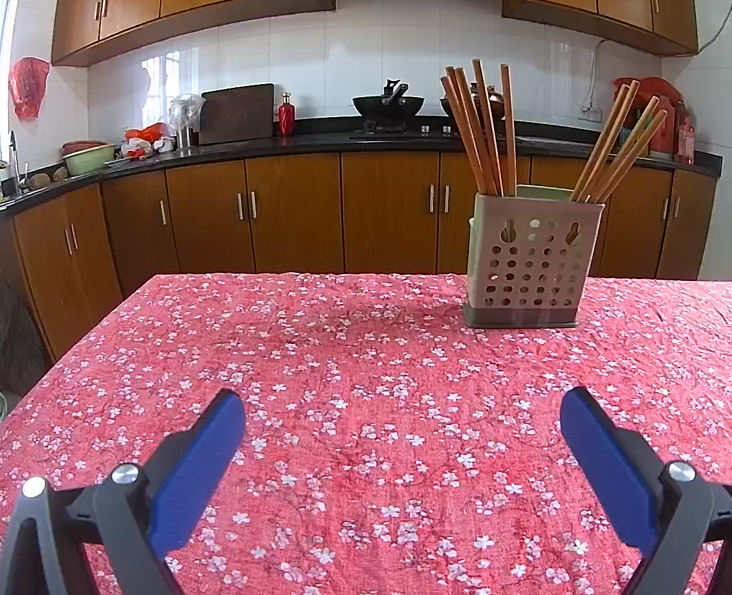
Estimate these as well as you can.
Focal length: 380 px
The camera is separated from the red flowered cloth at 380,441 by 26 centimetres.
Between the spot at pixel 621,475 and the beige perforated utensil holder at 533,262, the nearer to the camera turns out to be the spot at pixel 621,475.
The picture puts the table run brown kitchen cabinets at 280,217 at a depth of 150 centimetres.
